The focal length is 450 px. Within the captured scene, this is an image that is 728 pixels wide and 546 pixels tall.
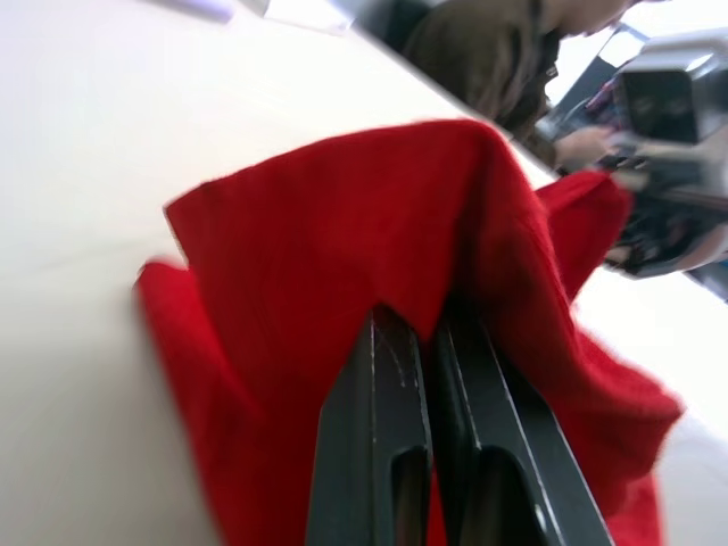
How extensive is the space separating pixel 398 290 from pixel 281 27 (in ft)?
1.765

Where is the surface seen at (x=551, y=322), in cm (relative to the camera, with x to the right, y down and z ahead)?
(2.9, 0.8, 6.9)

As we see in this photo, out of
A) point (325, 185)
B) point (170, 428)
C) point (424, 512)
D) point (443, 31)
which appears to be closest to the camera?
point (424, 512)

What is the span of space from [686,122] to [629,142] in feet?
0.097

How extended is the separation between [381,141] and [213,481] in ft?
0.356

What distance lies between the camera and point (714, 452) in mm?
296

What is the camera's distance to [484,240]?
0.072 m

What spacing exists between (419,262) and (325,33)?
0.636 metres

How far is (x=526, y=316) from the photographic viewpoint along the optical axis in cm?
7.1

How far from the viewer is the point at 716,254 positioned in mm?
226

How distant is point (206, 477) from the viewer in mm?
130

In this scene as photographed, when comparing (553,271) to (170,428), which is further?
(170,428)

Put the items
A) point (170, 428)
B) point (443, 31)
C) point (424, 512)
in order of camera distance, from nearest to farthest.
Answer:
point (424, 512), point (170, 428), point (443, 31)

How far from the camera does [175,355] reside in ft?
0.500

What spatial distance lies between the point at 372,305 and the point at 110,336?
11.0 centimetres

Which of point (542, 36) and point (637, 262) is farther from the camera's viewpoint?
point (542, 36)

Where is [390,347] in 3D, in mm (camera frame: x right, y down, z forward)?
(4, 12, 69)

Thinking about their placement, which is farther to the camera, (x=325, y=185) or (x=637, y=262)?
(x=637, y=262)

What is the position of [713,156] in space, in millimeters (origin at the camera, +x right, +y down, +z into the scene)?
(172, -56, 216)

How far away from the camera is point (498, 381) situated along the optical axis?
0.064 meters

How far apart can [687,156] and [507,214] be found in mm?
214

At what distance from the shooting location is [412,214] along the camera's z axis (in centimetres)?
7.6

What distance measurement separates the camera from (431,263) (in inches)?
2.92
